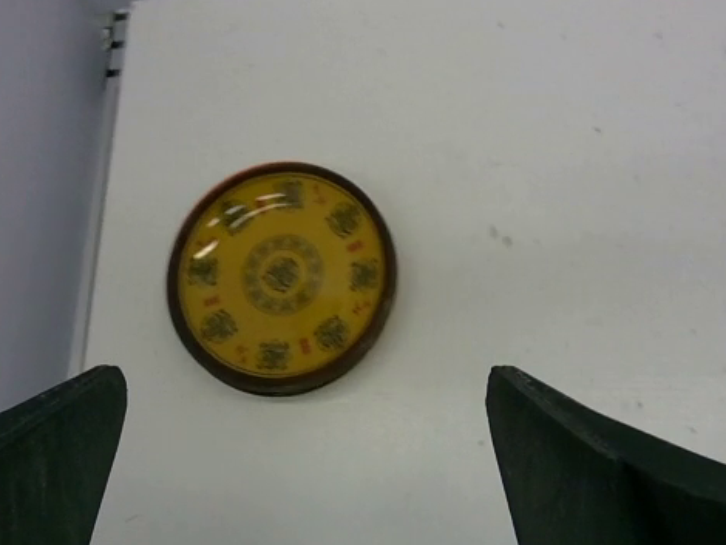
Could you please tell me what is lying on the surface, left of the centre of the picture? A round, patterned, plate-like object
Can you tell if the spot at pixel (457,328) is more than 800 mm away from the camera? No
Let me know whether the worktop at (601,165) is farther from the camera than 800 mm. No
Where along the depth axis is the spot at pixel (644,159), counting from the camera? 402 mm
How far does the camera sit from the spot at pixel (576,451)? 97 mm
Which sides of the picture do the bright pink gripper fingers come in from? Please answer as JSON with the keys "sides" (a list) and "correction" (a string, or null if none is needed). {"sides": ["left", "right"], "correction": "The gripper fingers are black or very dark, not bright pink."}
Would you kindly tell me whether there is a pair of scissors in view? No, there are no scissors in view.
